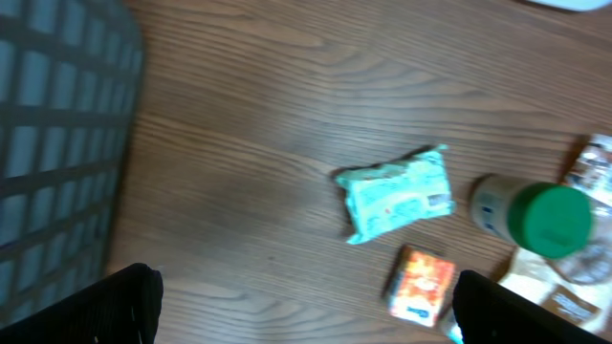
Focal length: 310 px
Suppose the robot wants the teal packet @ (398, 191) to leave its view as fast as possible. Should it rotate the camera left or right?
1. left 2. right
1
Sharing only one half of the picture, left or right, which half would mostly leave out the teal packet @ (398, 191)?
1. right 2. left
2
